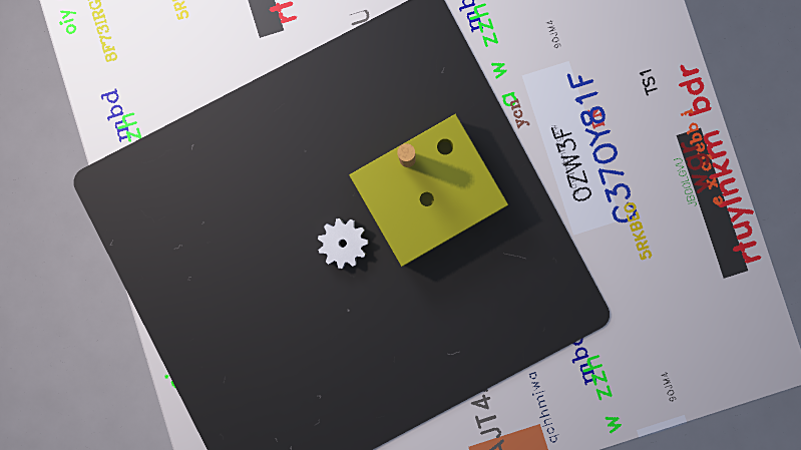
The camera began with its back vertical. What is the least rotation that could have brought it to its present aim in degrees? 88°
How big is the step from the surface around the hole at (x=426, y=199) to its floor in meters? 0.01 m
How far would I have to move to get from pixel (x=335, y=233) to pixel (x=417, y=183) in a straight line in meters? 0.08 m
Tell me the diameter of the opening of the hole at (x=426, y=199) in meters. 0.01 m
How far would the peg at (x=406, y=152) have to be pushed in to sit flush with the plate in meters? 0.04 m
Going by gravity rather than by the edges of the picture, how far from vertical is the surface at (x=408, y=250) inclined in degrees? 90°
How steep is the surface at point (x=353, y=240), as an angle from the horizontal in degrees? 0°
